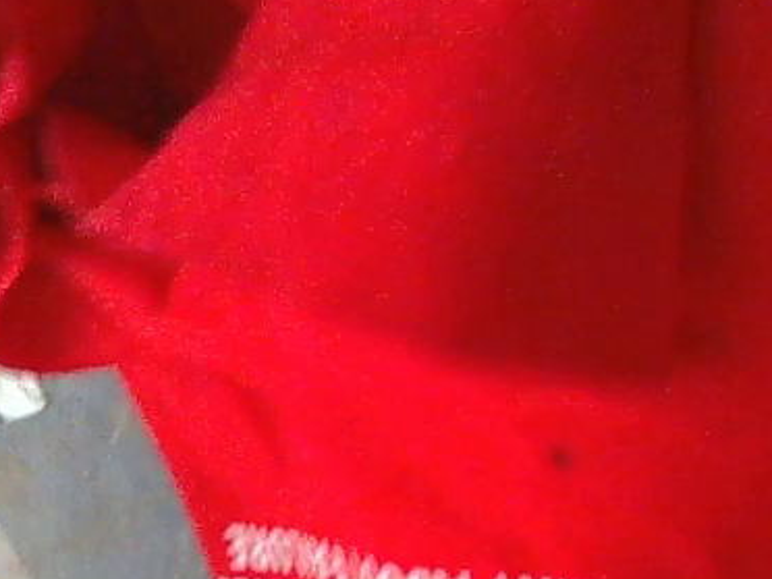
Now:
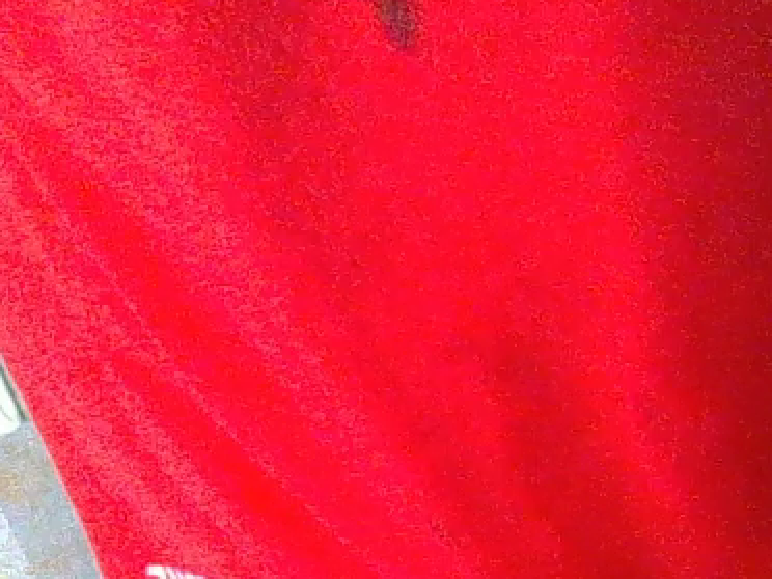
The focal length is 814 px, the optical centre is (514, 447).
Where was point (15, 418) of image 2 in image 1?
[38, 400]
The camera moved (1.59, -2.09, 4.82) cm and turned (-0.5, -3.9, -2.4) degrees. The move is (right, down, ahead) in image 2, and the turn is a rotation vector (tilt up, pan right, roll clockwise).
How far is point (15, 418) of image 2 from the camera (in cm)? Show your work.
Match in image 1: (38, 400)
Lens distortion: small
Without the rotation = (38, 400) rotated by (0.5, 3.9, 2.4) degrees = (112, 377)
Shift in x = 112 - 15 = 97 px
Pixels from centre = 112 - 514 = -402 px
Depth = (focal length * move right - pixels from centre * move ahead) / shift = (814 * 1.59 - (-402) * 4.82) / 97 = (1294.26 - (-1937.64)) / 97 = 3231.9 / 97 = 33.3 cm
